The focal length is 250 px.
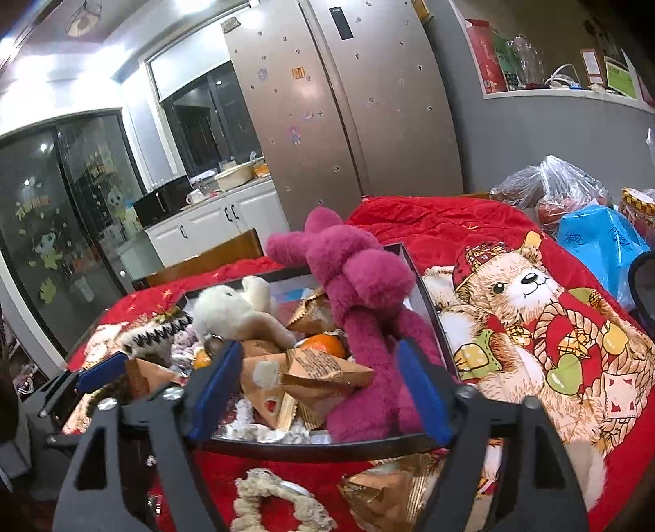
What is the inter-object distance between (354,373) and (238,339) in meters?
0.091

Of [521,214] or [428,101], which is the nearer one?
[521,214]

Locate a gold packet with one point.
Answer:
(393, 491)

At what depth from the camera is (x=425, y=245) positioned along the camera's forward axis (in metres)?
0.316

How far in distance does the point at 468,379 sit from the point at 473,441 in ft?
0.430

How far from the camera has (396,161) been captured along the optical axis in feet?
3.351

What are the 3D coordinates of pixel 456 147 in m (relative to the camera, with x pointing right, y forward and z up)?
(0.632, 0.943, 0.587)

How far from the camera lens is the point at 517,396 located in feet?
0.398

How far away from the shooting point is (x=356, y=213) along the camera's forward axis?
1.446ft

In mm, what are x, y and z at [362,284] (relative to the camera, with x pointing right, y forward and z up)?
(26, 156, -7)

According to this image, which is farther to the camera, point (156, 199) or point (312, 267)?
point (156, 199)

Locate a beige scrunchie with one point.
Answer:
(278, 503)

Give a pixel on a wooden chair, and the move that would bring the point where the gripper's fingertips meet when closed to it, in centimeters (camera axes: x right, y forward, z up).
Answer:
[205,257], offset (-30.8, 49.2, 8.0)

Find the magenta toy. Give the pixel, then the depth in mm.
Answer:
(360, 294), 160 mm

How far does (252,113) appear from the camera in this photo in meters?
0.953

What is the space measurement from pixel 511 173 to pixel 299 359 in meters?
0.980

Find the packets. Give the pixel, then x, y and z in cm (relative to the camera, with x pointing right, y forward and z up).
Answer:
(311, 368), at (-0.5, 13.5, -5.4)

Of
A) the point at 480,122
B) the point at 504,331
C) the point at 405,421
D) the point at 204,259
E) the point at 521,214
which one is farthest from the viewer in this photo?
the point at 480,122

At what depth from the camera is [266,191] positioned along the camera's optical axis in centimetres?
156.7

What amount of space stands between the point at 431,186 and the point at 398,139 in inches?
10.65

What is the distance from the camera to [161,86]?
4.786 ft

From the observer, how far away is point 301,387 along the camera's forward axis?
0.412ft
